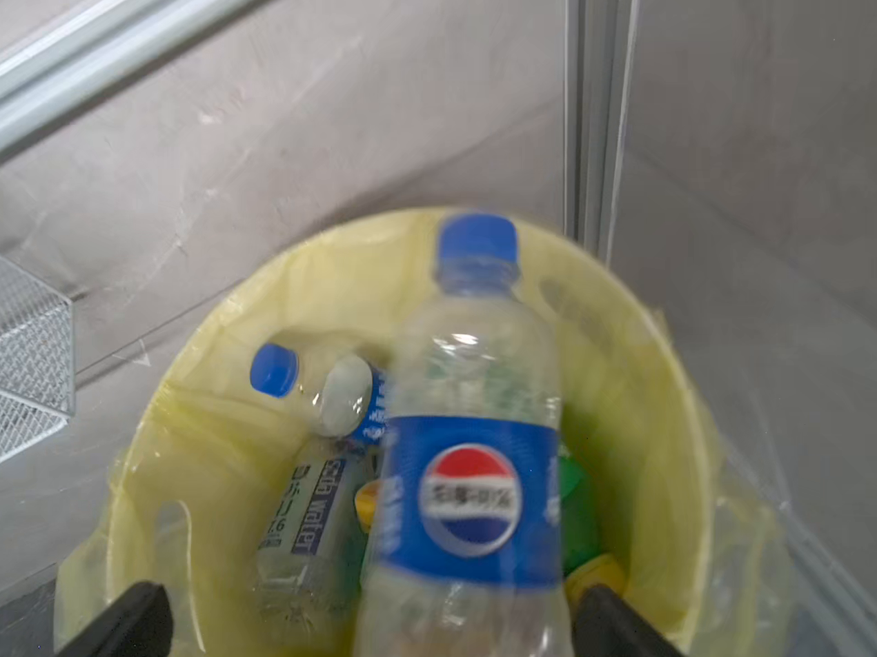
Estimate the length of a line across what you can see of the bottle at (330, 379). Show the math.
Actual size ~ 5.7 cm
Edge pixels: (301, 418), (351, 351)
Size in the image = sqrt((351 - 301)**2 + (418 - 351)**2) = 84 px
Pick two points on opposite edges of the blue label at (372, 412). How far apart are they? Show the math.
Actual size ~ 4.5 cm
Edge pixels: (363, 442), (383, 378)
Size in the image = sqrt((383 - 363)**2 + (442 - 378)**2) = 67 px
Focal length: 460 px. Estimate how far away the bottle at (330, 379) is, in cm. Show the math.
Distance = focal length * actual size / size in the image = 460 * 5.7 / 84 = 31.2 cm
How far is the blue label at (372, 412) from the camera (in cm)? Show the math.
Distance = focal length * actual size / size in the image = 460 * 4.5 / 67 = 30.9 cm
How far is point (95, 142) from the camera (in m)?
0.300
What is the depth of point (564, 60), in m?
0.364
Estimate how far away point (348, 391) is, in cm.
31.6
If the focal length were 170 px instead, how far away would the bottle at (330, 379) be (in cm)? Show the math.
Distance = focal length * actual size / size in the image = 170 * 5.7 / 84 = 11.5 cm
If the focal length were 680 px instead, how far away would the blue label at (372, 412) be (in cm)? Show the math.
Distance = focal length * actual size / size in the image = 680 * 4.5 / 67 = 45.7 cm
